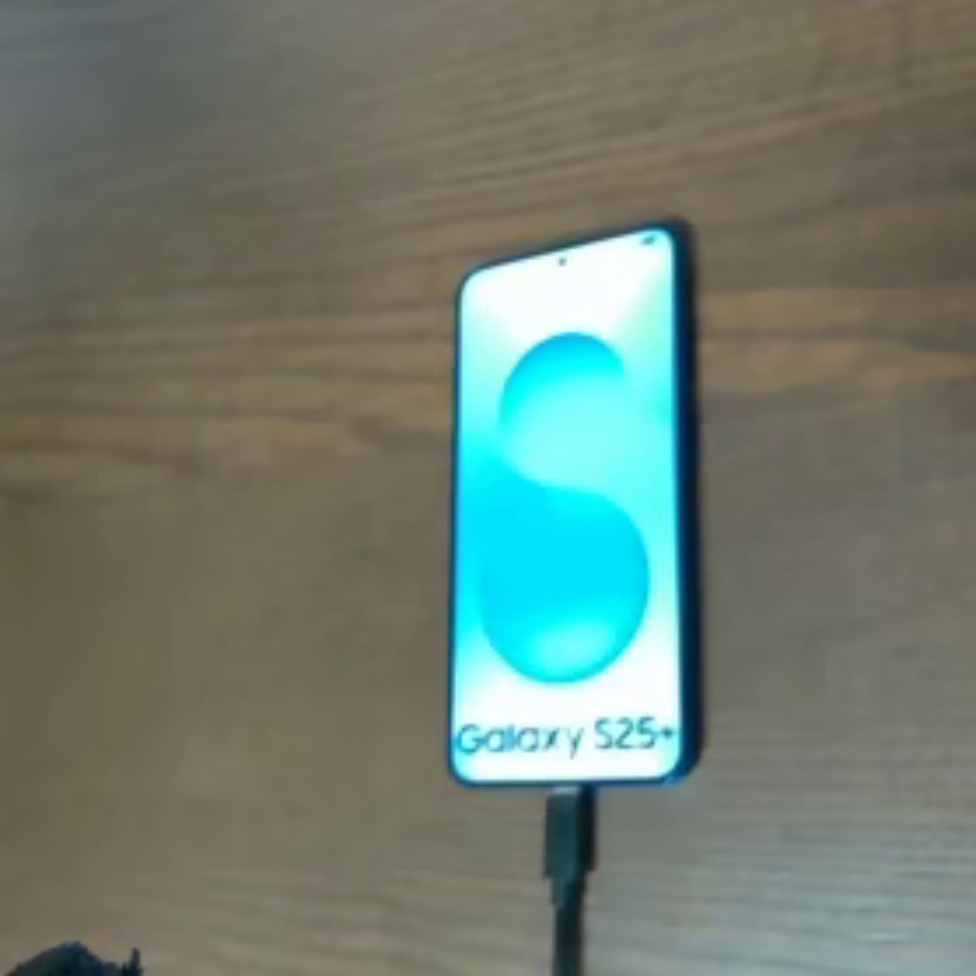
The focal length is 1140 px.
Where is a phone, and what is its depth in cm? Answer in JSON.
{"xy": [575, 341], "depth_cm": 33.0}
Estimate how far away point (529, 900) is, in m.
0.318
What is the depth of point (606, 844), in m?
0.311
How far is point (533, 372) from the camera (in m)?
0.334
